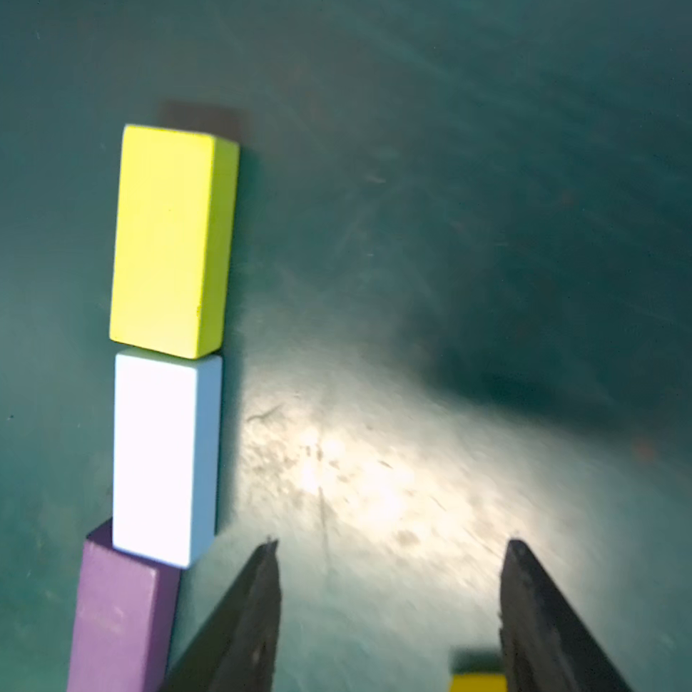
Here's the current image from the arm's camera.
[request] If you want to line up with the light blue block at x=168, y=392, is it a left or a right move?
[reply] left
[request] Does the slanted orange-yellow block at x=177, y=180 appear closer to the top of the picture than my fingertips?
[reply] yes
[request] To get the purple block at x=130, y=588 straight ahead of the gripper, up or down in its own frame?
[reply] down
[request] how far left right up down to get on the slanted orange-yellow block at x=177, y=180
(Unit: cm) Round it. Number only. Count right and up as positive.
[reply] (-6, 6)
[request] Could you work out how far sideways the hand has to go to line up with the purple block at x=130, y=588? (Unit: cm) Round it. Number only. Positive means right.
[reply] -8
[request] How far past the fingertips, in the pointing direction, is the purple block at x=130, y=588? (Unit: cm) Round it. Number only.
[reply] 4
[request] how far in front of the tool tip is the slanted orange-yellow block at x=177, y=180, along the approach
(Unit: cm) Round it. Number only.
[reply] 7
